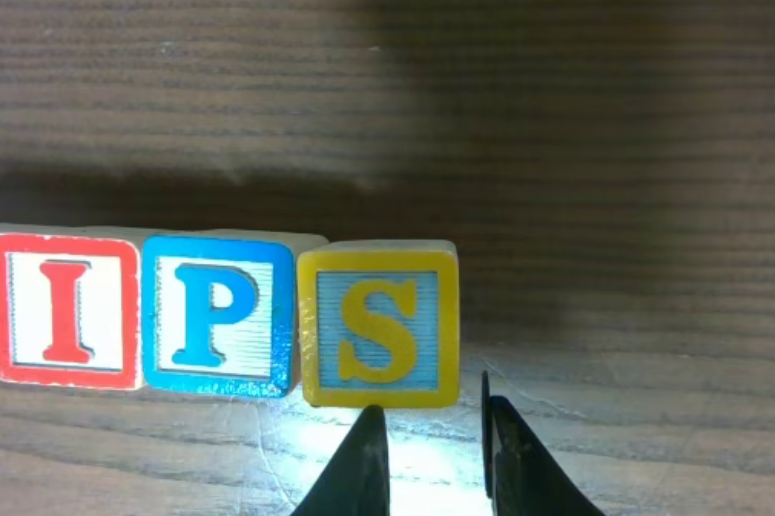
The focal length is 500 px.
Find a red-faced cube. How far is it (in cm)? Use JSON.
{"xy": [66, 277], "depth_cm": 9.4}
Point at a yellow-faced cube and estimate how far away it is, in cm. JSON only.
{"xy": [379, 284], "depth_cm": 9.2}
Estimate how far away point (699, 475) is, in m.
0.124
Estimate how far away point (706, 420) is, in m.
0.122
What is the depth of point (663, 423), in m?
0.123
